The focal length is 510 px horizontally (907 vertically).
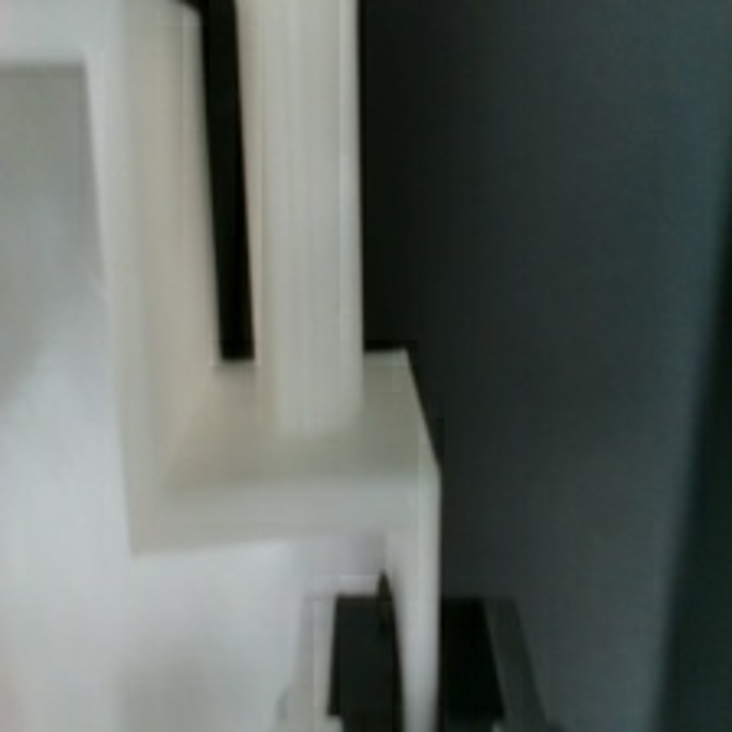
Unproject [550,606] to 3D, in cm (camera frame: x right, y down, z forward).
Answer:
(3.5, 2.7, 10.0)

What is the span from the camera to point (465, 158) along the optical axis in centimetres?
8.5

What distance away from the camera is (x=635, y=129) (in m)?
0.09

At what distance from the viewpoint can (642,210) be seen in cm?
8.9

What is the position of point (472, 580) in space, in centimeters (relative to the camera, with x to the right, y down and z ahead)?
(1.9, 2.3, 9.8)

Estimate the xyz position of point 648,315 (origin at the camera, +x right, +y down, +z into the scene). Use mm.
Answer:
(49, -4, 92)

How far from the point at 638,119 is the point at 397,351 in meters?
0.05

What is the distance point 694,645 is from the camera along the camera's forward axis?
10.4cm

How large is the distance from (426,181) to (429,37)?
0.01 m

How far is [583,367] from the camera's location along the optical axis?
93 millimetres

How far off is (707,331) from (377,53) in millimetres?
65

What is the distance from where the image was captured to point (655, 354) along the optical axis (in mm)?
93

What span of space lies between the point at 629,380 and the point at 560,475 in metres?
0.01

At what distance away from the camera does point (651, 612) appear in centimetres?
10.2

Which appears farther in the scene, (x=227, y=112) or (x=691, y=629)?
(x=691, y=629)

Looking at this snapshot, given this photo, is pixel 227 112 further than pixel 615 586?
No

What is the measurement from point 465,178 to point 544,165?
1.3 centimetres

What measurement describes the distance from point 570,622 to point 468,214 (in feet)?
0.17

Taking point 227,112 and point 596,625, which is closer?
point 227,112

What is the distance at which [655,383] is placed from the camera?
9.4 centimetres

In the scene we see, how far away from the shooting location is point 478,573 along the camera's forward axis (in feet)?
0.32
